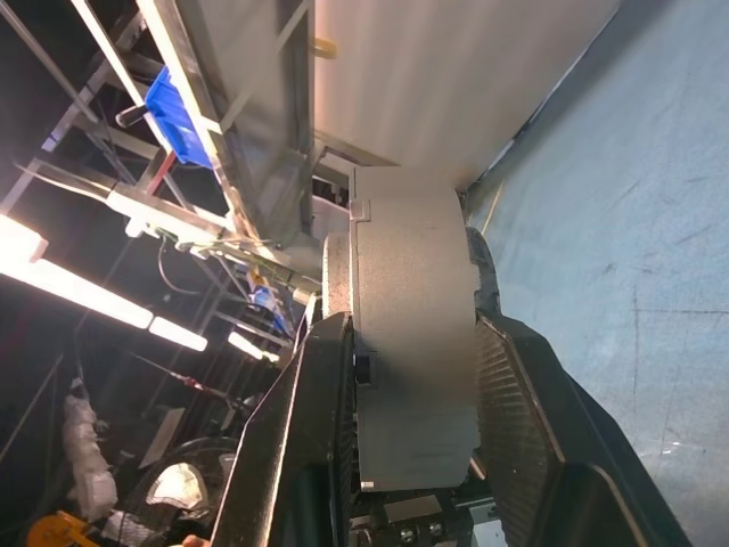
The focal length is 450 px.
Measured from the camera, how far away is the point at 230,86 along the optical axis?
0.575 m

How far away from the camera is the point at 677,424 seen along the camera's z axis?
201 millimetres

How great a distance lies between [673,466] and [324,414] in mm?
201

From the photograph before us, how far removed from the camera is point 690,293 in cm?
22.7

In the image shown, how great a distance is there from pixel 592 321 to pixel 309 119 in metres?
0.749

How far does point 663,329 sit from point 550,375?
0.689ft

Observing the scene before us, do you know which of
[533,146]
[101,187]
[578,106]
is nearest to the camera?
[578,106]

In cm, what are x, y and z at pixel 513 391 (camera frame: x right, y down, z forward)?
(2.5, 1.9, 7.2)

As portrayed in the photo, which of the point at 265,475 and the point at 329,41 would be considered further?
the point at 329,41

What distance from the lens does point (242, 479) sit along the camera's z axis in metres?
0.060

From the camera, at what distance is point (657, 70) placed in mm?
370

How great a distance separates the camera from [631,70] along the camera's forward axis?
425 millimetres

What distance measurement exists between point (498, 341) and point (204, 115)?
572 millimetres

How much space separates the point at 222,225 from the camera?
3.079 feet

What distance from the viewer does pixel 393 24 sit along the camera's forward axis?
690 mm

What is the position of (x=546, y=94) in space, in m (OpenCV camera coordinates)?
(0.291, -0.281, 0.695)

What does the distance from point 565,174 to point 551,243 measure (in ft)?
0.304

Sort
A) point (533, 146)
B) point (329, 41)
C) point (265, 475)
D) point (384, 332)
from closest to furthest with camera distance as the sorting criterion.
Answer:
point (265, 475)
point (384, 332)
point (533, 146)
point (329, 41)

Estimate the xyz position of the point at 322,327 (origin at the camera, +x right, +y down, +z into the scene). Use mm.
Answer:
(-7, 10, 87)

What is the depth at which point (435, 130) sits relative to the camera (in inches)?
34.01

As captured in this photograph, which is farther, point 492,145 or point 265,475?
point 492,145

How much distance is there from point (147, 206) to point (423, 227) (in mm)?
895

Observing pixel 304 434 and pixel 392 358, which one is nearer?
pixel 304 434
